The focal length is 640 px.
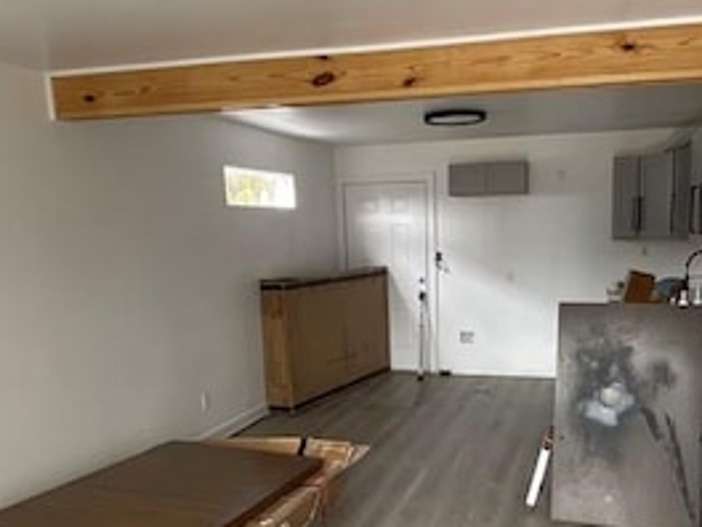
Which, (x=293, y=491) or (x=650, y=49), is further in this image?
(x=293, y=491)

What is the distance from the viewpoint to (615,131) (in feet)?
19.4

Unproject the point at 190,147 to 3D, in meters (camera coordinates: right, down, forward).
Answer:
(-1.06, -0.74, 4.67)

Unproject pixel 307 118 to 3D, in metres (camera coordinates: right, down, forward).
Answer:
(-0.29, -1.06, 5.16)

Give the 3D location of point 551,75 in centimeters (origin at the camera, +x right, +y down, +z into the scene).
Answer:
(82, -72, 258)

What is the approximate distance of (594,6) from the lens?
7.52 ft

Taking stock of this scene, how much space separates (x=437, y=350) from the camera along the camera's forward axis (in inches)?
259

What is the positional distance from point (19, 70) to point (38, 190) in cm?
56

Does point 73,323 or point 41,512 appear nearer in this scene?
point 41,512

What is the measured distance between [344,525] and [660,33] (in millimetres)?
2671

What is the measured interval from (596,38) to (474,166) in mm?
3688

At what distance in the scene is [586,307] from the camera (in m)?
3.21

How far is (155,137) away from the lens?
14.2 feet

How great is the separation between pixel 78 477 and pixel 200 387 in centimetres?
122

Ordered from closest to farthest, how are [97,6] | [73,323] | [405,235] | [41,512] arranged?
[97,6], [41,512], [73,323], [405,235]

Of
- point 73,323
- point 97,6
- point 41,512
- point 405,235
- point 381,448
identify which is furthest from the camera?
point 405,235

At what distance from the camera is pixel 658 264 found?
228 inches

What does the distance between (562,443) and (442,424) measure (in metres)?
1.77

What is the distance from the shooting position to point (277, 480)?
10.4 feet

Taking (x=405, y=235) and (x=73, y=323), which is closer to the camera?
(x=73, y=323)

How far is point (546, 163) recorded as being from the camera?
613 cm

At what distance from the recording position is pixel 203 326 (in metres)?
4.68

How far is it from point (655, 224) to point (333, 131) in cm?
281
